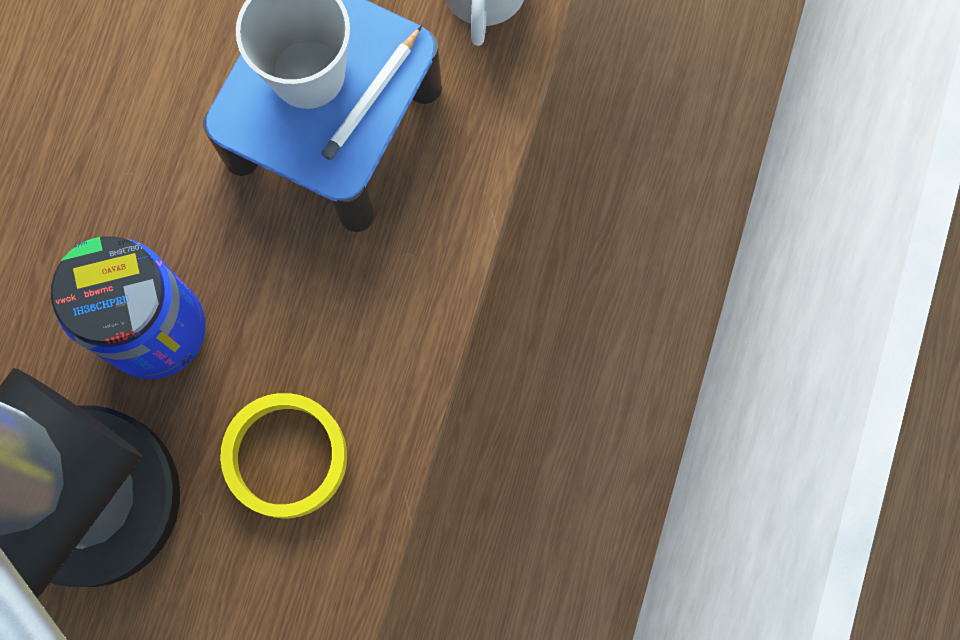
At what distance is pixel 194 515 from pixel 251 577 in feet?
0.214

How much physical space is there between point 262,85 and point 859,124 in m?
0.477

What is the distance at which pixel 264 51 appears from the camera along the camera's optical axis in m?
1.037

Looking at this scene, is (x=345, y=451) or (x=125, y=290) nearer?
(x=125, y=290)

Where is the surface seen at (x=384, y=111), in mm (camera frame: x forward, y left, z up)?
(1060, 71, 156)

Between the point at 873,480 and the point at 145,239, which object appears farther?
the point at 145,239

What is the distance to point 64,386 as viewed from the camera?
1.114 metres

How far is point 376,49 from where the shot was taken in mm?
1070

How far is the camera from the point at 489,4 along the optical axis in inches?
44.35

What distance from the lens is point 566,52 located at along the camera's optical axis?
1.858 metres

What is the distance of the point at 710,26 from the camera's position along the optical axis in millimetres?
1864

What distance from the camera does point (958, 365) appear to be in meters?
1.776

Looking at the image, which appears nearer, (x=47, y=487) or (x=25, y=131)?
(x=47, y=487)

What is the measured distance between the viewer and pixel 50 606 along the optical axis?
1.081 metres

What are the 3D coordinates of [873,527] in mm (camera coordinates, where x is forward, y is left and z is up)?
(809, -224, -118)

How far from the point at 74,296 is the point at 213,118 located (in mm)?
177

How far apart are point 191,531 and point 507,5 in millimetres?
484
